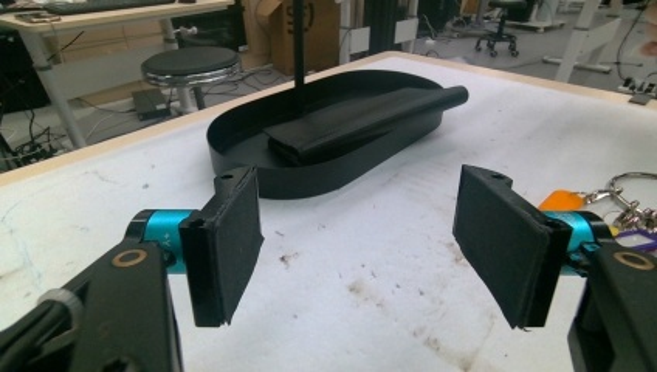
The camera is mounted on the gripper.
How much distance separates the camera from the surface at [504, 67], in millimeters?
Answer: 2656 millimeters
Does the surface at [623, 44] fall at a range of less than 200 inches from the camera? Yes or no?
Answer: yes
